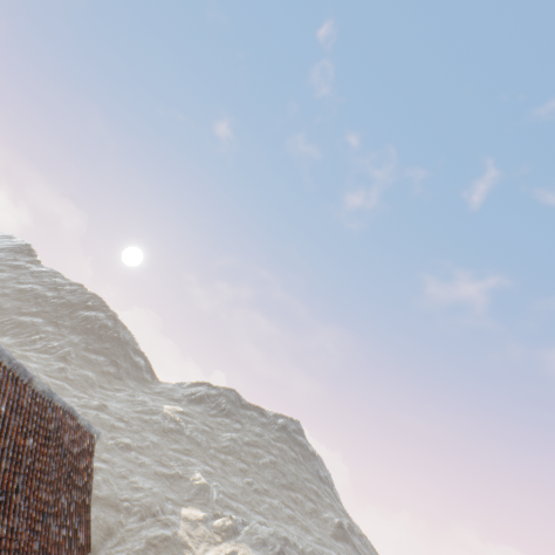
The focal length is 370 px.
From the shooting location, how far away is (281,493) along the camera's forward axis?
82.8 m

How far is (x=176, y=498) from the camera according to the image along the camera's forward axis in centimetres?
5482

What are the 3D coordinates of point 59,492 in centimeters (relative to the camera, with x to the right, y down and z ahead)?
(-587, 571, 1033)

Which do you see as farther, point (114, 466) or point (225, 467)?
point (225, 467)

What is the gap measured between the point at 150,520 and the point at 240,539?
14101 mm

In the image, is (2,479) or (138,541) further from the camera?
(138,541)

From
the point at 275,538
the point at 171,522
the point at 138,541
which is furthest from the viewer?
the point at 275,538

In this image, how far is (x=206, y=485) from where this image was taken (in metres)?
62.1

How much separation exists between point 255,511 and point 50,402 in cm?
6705

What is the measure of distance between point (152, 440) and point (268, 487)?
91.0 feet

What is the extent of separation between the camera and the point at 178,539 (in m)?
43.1

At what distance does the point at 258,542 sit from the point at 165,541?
16.7 meters

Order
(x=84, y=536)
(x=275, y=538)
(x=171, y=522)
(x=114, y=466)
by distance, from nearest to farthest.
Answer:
(x=84, y=536), (x=171, y=522), (x=114, y=466), (x=275, y=538)

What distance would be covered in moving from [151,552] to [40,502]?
37.1 metres

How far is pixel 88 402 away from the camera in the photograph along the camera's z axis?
230 ft

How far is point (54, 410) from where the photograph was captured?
34.7ft

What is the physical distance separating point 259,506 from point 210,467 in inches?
441

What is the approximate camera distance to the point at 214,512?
2209 inches

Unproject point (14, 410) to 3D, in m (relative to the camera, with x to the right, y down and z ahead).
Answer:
(-6.06, 3.03, 8.71)

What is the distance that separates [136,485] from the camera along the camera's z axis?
5025 centimetres

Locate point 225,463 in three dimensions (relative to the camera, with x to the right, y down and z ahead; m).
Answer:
(-11.03, 38.13, 80.36)

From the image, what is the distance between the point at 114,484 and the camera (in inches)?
1855

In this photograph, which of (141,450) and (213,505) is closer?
(213,505)
